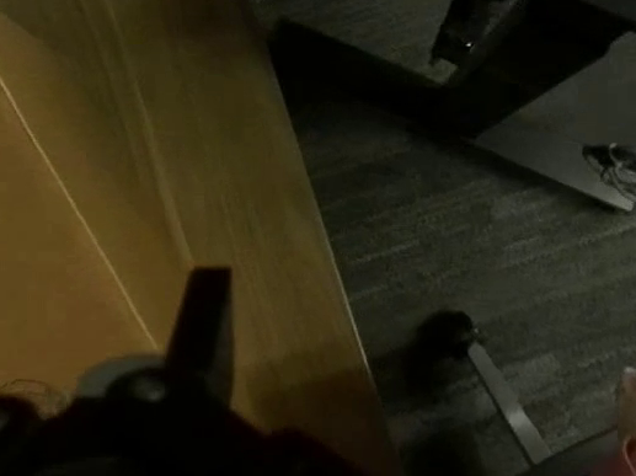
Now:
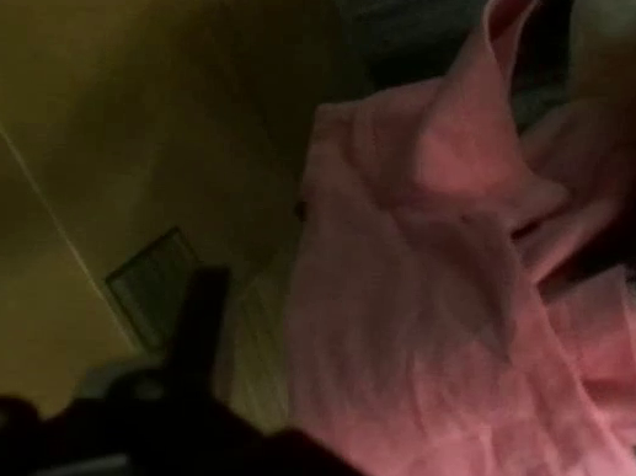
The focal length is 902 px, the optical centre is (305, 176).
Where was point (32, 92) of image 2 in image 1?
out of view
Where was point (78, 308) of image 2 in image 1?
out of view
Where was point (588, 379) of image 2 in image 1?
out of view
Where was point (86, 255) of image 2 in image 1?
out of view
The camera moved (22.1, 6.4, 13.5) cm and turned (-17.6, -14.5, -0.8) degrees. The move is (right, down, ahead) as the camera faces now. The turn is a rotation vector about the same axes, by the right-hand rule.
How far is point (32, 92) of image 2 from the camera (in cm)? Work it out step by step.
Same point in image 1: out of view, so can't triangulate
Depth by eye ≈ 36.9 cm
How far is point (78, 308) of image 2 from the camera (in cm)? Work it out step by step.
Same point in image 1: out of view, so can't triangulate
Depth by eye ≈ 35.0 cm
